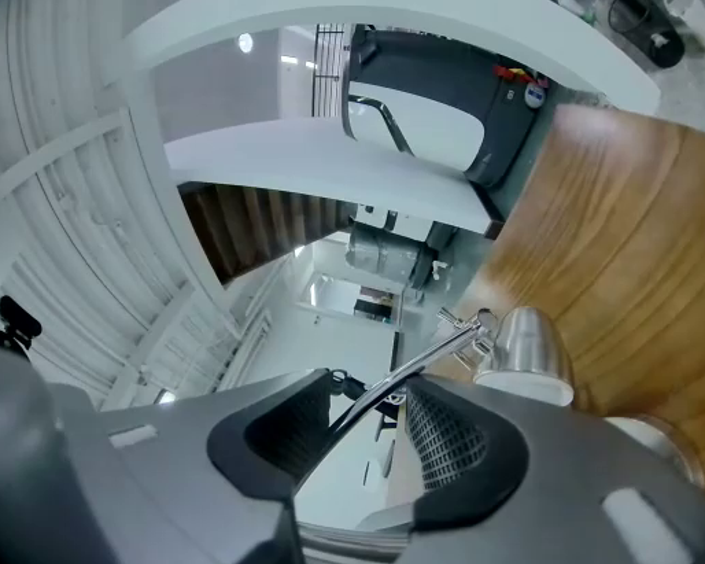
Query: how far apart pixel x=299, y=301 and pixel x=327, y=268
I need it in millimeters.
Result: 757 mm
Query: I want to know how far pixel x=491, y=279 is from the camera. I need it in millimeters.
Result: 320 mm
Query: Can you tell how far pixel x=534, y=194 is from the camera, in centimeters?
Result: 22.1 cm
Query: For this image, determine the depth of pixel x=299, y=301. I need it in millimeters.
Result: 3521 mm
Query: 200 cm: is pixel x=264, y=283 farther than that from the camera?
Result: Yes
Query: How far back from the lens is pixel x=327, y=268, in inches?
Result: 146.4 in
